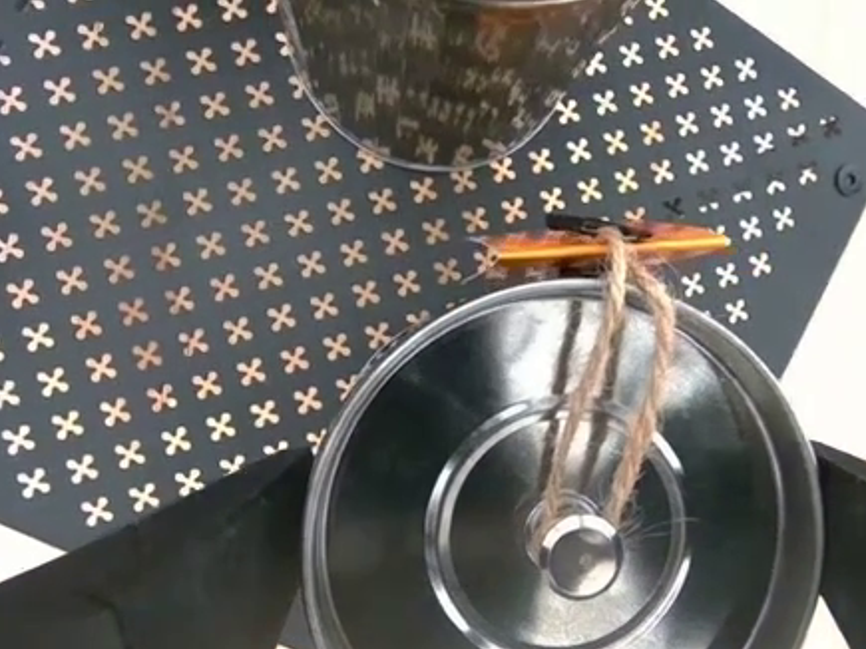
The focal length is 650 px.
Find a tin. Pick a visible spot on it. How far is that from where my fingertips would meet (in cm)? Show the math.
Where the fingertips would meet: at (558, 469), depth: about 10.9 cm
Tin: at (642, 614), depth: about 9.9 cm
Ahead = object depth - fingertip depth = 9.9 - 10.9 = -1.0 cm
Right of the fingertips: about 1.2 cm
Down from the fingertips: about 2.1 cm
Straight-line distance = sqrt(ahead^2 + right^2 + down^2) = sqrt((-1.0)^2 + 1.2^2 + 2.1^2) = 2.6 cm
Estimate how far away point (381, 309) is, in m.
0.173
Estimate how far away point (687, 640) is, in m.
0.101
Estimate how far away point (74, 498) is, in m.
0.159
